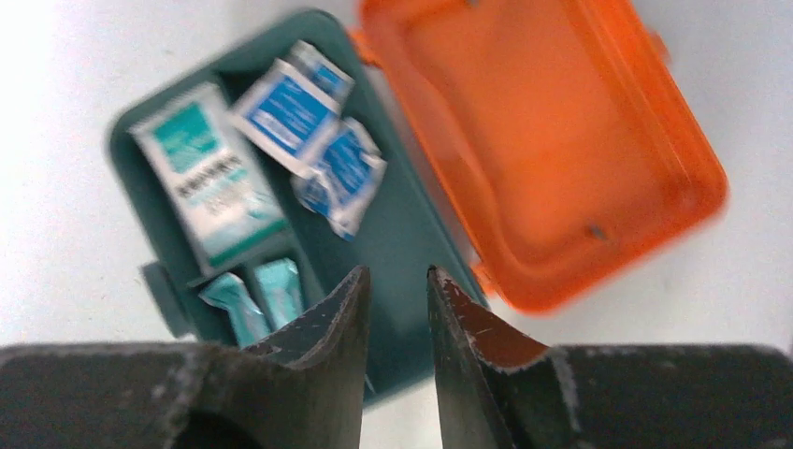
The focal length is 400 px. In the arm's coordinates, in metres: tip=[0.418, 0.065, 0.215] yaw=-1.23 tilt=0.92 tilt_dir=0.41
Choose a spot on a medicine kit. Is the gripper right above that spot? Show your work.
Medicine kit: at (569, 152)
Going straight down, the gripper lands at: (413, 259)
Error right in the picture ≈ 0.100 m
Error up in the picture ≈ 0.069 m
Picture right, in the arm's axes = (cos(yaw), sin(yaw)) = (cos(-1.23), sin(-1.23)) = (0.334, -0.942)
Picture up, in the arm's axes = (-sin(yaw), cos(yaw)) = (0.942, 0.334)
Move = error right × picture right + error up × picture up = 0.100 × (0.334, -0.942) + 0.069 × (0.942, 0.334) = (0.098, -0.071) m
Target = tip + move = (0.418, 0.065) + (0.098, -0.071) = (0.516, -0.006) m
Distance to move = √(0.098² + (-0.071)²) = 0.121 m
Lined up (within 0.02 m)? 0.121 ≥ 0.02, so no
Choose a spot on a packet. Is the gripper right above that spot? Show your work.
Packet: at (196, 152)
Going straight down, the gripper lands at: (413, 259)
Error right in the picture ≈ -0.128 m
Error up in the picture ≈ 0.064 m
Picture right, in the arm's axes = (cos(yaw), sin(yaw)) = (cos(-1.23), sin(-1.23)) = (0.334, -0.942)
Picture up, in the arm's axes = (-sin(yaw), cos(yaw)) = (0.942, 0.334)
Move = error right × picture right + error up × picture up = -0.128 × (0.334, -0.942) + 0.064 × (0.942, 0.334) = (0.018, 0.142) m
Target = tip + move = (0.418, 0.065) + (0.018, 0.142) = (0.436, 0.207) m
Distance to move = √(0.018² + 0.142²) = 0.143 m
Lined up (within 0.02 m)? 0.143 ≥ 0.02, so no
